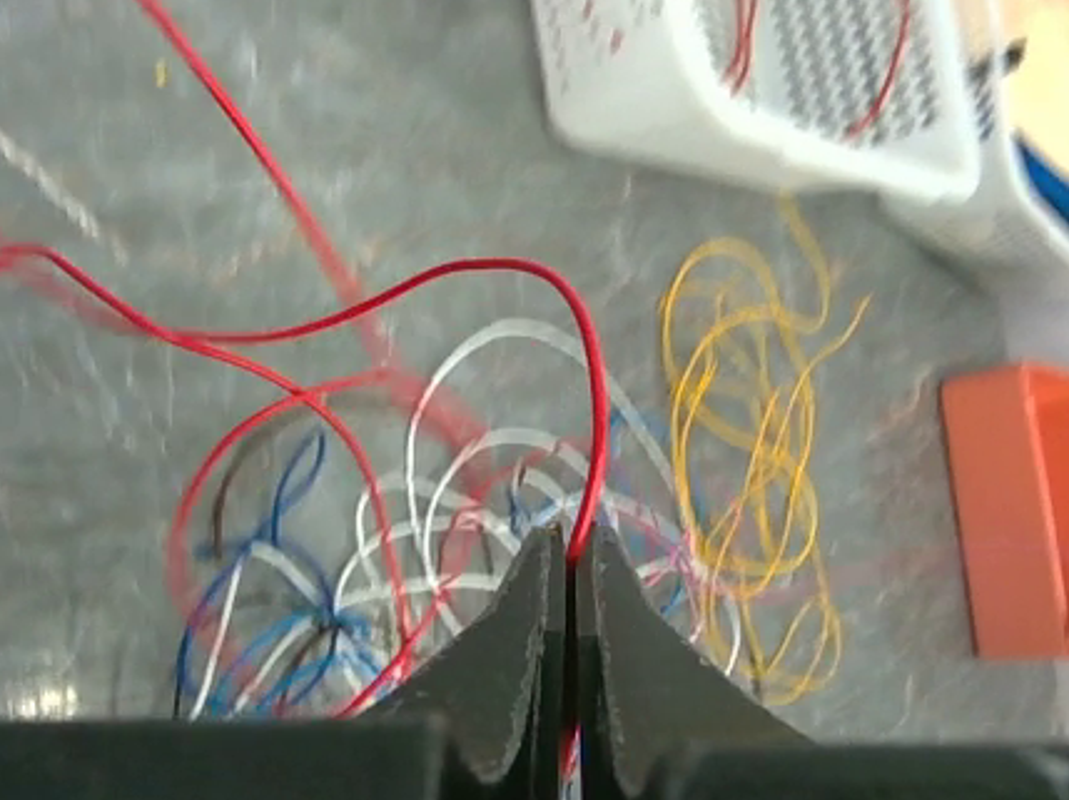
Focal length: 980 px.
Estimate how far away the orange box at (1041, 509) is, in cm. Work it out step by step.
Real size ≈ 18.9 cm
Edges: (1018, 365), (1065, 656)
Size in the image = √((1065 - 1018)² + (656 - 365)²) = 295 px
Distance from the camera = focal length · real size / size in the image = 980 · 18.9 / 295 = 62.8 cm
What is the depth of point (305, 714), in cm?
30.3
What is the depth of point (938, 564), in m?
0.64
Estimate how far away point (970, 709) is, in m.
0.64
